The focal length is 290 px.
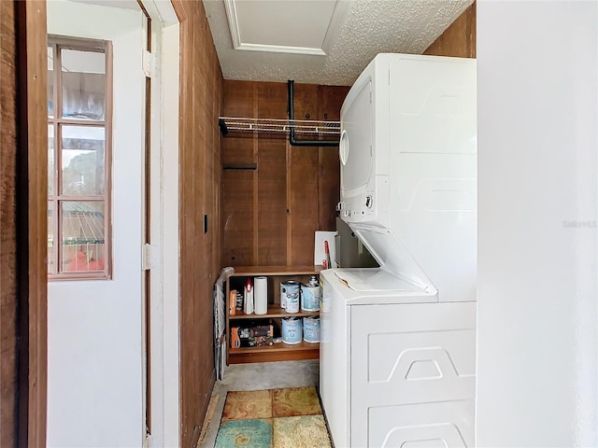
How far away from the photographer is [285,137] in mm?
2721

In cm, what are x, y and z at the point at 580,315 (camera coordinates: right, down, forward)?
(36, 12, 37)

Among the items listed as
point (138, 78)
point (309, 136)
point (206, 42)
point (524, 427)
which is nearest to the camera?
point (524, 427)

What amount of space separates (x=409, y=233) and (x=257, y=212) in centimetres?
164

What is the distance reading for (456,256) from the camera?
4.53ft

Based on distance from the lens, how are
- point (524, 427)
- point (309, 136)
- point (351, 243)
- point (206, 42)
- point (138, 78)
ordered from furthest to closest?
1. point (309, 136)
2. point (351, 243)
3. point (206, 42)
4. point (138, 78)
5. point (524, 427)

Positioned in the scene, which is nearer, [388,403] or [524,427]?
[524,427]

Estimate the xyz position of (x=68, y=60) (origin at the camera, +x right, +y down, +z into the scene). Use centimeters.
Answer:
(-104, -74, 131)

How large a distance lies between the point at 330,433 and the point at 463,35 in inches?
96.9

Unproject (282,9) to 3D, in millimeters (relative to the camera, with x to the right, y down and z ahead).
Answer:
(-98, -1291, 1736)

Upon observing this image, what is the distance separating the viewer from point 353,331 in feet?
4.29

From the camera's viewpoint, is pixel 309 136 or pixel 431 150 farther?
pixel 309 136

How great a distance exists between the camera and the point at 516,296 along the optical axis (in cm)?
46

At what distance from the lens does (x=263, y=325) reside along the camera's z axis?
2.61m

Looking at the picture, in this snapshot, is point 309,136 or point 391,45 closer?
point 391,45

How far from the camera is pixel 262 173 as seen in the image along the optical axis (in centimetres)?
271

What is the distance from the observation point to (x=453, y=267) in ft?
4.53

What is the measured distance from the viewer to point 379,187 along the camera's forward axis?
4.39 ft

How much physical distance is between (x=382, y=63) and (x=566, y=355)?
1300 mm

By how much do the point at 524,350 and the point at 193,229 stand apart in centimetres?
143

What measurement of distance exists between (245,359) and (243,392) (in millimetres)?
368

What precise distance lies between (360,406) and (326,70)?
241 cm

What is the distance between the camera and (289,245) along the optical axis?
275 cm
